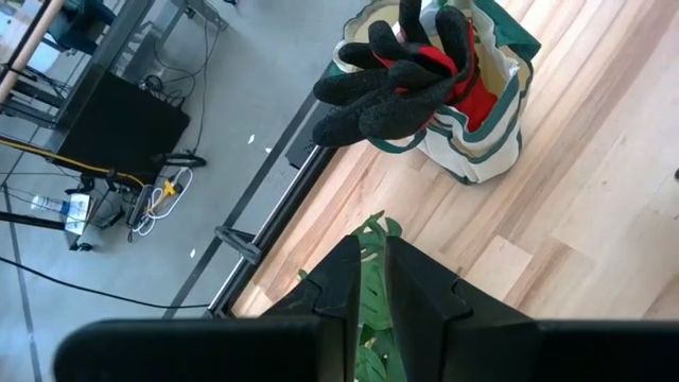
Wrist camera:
Please report the up or down distance, in the wrist camera image, between the gripper's pointing line and the red-and-black glove at (393, 73). Reply in plain English.
Answer:
In the end effector's frame, the red-and-black glove at (393, 73)'s up/down displacement from the approach line is 5.2 cm up.
fingertips—the green leaf at (373, 227) distance? Reply in plain English.
Answer:
Straight-line range from the fingertips to the green leaf at (373, 227): 24.1 cm.
Give me the range from the camera to the red-and-black glove at (393, 73). Reply in plain English.
Answer:
From the lens, the red-and-black glove at (393, 73) is about 27.1 cm away.
How far must I translate sideways so my jaws align with the red-and-black glove at (393, 73)? Reply in plain English.
Answer:
With respect to the gripper tips, the lateral displacement of the red-and-black glove at (393, 73) is 2.9 cm right.
